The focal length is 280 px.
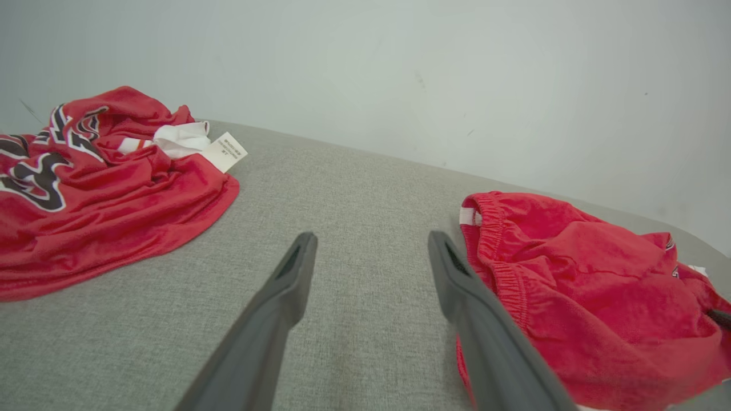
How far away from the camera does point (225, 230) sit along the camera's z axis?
21.3 centimetres

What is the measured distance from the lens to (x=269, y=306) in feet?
0.232

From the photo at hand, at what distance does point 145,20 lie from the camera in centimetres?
53.3

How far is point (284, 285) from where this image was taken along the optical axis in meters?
0.077

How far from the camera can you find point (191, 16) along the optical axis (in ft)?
1.750

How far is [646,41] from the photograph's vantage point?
1.888 ft

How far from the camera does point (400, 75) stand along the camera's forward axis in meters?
0.605

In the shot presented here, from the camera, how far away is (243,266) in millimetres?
190

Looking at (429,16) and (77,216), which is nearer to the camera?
(77,216)

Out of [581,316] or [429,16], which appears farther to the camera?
[429,16]

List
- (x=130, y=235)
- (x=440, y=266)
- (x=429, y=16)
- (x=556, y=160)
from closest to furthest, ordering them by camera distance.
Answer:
(x=440, y=266), (x=130, y=235), (x=429, y=16), (x=556, y=160)

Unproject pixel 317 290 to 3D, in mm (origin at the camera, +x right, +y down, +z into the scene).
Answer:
(-30, 61, 188)

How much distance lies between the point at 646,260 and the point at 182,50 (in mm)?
774

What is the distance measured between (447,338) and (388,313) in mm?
40

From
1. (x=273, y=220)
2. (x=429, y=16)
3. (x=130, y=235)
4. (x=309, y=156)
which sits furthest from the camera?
(x=429, y=16)

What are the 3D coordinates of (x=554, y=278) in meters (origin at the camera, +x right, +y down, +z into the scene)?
(0.140, 0.059, 0.202)

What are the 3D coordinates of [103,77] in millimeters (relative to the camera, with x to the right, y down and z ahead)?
(-558, -261, 586)

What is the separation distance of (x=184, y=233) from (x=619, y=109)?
913mm

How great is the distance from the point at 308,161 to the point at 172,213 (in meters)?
0.166

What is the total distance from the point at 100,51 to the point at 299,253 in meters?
0.770

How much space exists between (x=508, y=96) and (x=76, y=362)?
2.493 feet

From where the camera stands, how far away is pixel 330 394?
0.144 metres

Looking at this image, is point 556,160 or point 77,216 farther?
point 556,160
